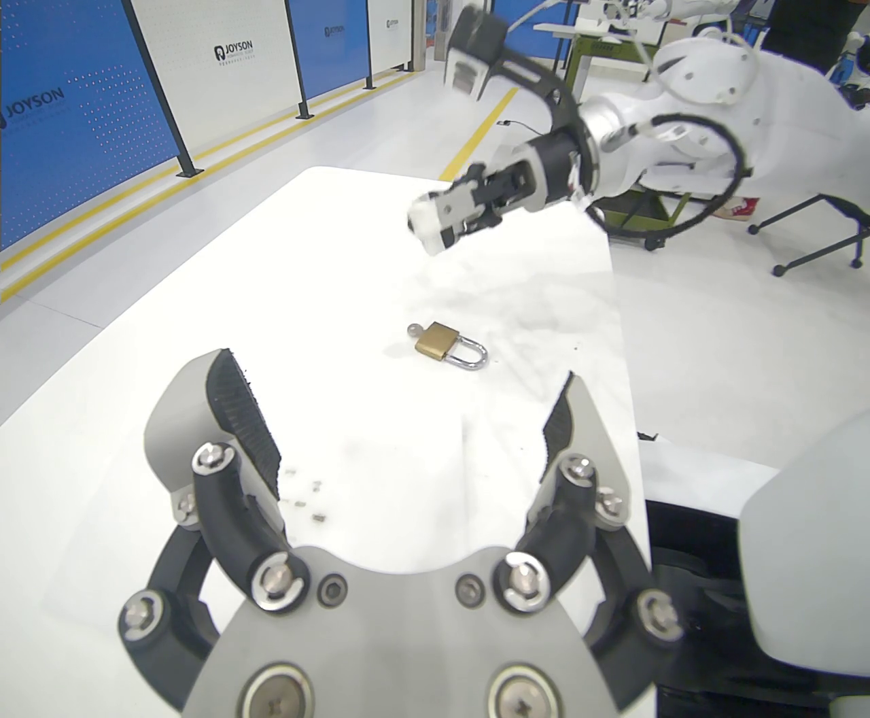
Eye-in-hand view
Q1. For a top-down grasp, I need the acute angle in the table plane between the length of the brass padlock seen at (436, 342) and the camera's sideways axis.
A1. 20 deg

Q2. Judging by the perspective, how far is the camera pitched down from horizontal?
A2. 50 deg

